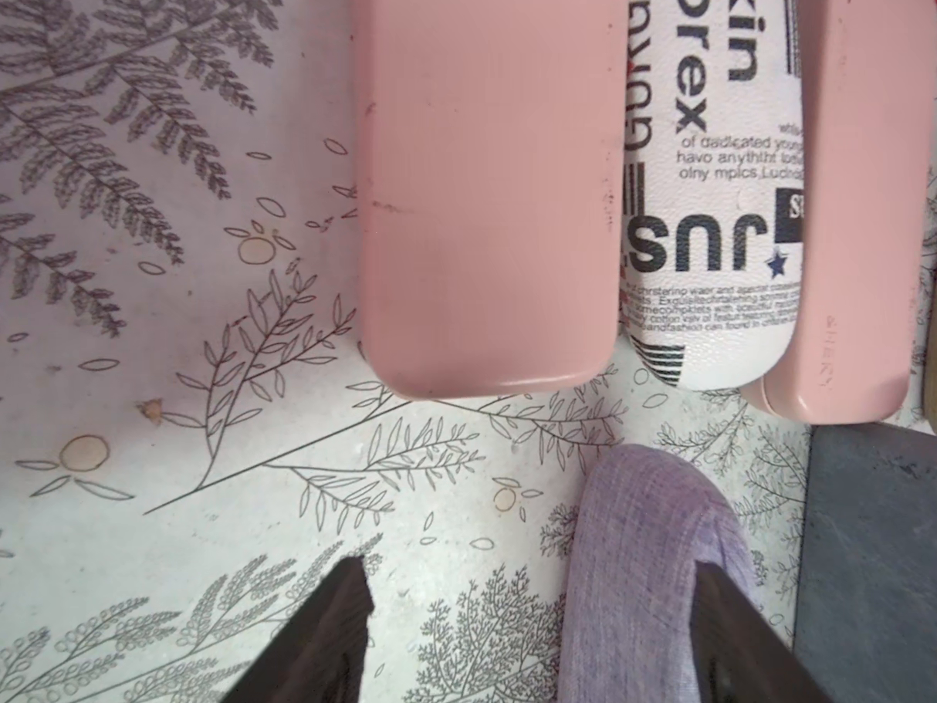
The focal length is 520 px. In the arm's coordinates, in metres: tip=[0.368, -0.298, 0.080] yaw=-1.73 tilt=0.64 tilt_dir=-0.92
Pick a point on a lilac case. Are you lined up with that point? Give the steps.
Lilac case: pixel (630, 569)
Going straight down, the gripper lands at: (441, 460)
Gap right in the picture ≈ 0.041 m
Gap up in the picture ≈ -0.023 m
Picture right, in the arm's axes = (cos(yaw), sin(yaw)) = (cos(-1.73), sin(-1.73)) = (-0.159, -0.987)
Picture up, in the arm's axes = (-sin(yaw), cos(yaw)) = (0.987, -0.159)
Move = gap right * picture right + gap up * picture up = 0.041 * (-0.159, -0.987) + (-0.023) * (0.987, -0.159) = (-0.029, -0.037) m
Target = tip + move = (0.368, -0.298) + (-0.029, -0.037) = (0.339, -0.335) m
Distance to move = sqrt((-0.029)^2 + (-0.037)^2) = 0.047 m
Lined up (within 0.02 m)? 0.047 >= 0.02, so no
